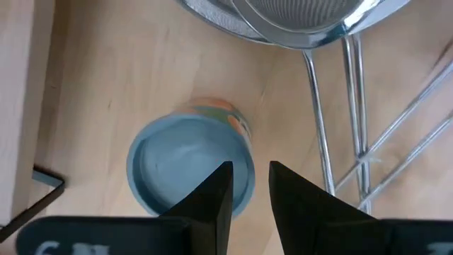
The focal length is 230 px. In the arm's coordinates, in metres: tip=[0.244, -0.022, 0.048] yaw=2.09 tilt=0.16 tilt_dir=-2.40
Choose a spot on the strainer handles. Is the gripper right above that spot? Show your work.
Strainer handles: pixel (354, 142)
Where the gripper would land: (249, 167)
Error right in the picture ≈ 0.077 m
Error up in the picture ≈ 0.000 m
Picture right, in the arm's axes = (cos(yaw), sin(yaw)) = (cos(2.09), sin(2.09)) = (-0.496, 0.868)
Picture up, in the arm's axes = (-sin(yaw), cos(yaw)) = (-0.868, -0.496)
Move = error right × picture right + error up × picture up = 0.077 × (-0.496, 0.868) + 0.000 × (-0.868, -0.496) = (-0.038, 0.067) m
Target = tip + move = (0.244, -0.022) + (-0.038, 0.067) = (0.206, 0.045) m
Length of the move = √((-0.038)² + 0.067²) = 0.077 m
Lined up (within 0.02 m)? 0.077 ≥ 0.02, so no
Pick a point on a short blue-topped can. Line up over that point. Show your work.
Short blue-topped can: pixel (191, 174)
Where the gripper would land: (249, 167)
Error right in the picture ≈ -0.030 m
Error up in the picture ≈ -0.006 m
Picture right, in the arm's axes = (cos(yaw), sin(yaw)) = (cos(2.09), sin(2.09)) = (-0.496, 0.868)
Picture up, in the arm's axes = (-sin(yaw), cos(yaw)) = (-0.868, -0.496)
Move = error right × picture right + error up × picture up = -0.030 × (-0.496, 0.868) + (-0.006) × (-0.868, -0.496) = (0.020, -0.023) m
Target = tip + move = (0.244, -0.022) + (0.020, -0.023) = (0.264, -0.045) m
Length of the move = √(0.020² + (-0.023)²) = 0.030 m
Lined up before moving (within 0.02 m)? 0.030 ≥ 0.02, so no
